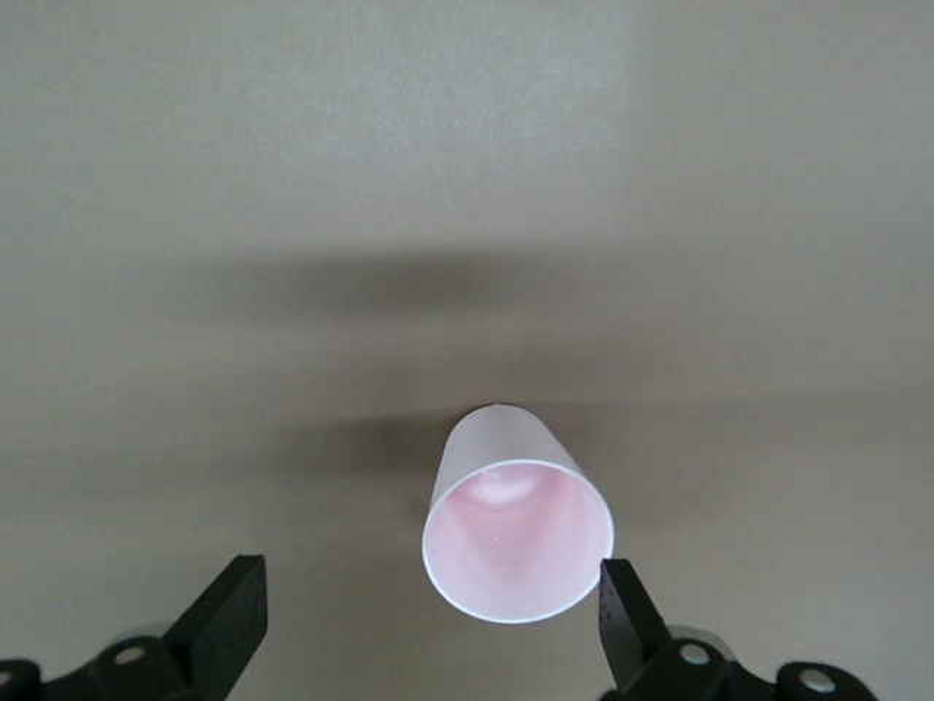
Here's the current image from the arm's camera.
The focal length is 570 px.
Find the left/right offset of the pink cup relative to the tips of the gripper. Measure in centimeters. -> 3.3 centimetres to the right
Give the along-axis distance from the fingertip plane to the pink cup. Measure in centimeters. -> around 11.6 centimetres
